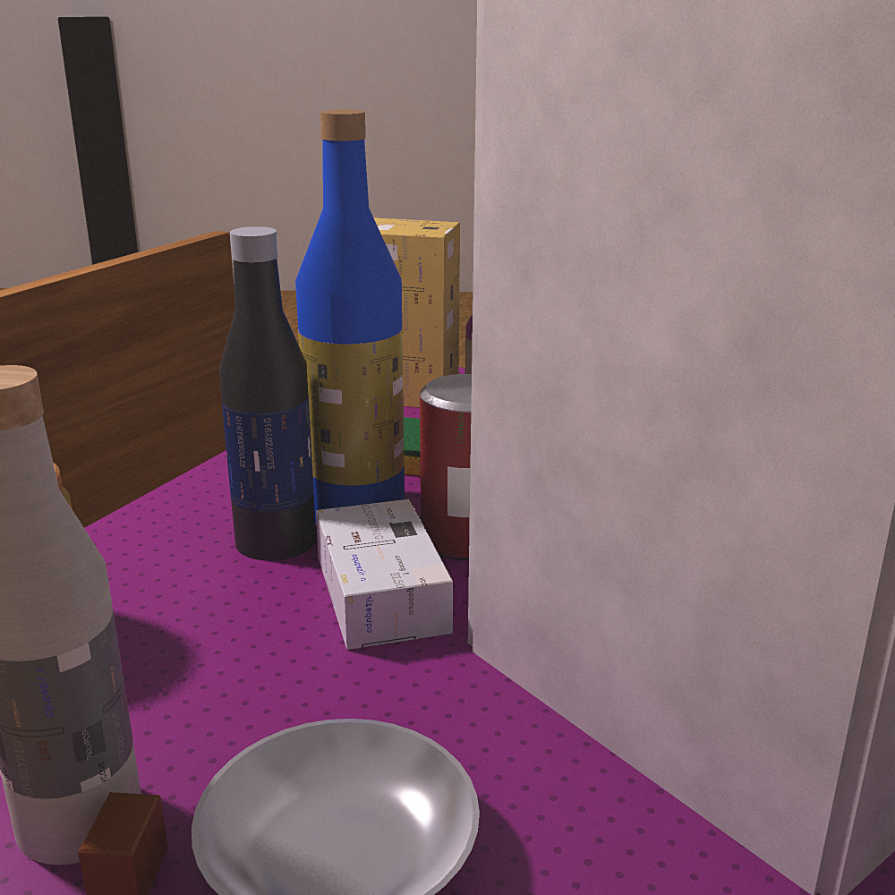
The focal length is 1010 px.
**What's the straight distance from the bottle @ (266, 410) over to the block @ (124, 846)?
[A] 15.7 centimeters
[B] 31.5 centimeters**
B

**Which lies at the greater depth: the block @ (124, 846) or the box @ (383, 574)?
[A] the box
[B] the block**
A

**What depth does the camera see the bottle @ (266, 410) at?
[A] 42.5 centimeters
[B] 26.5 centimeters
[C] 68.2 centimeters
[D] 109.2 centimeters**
C

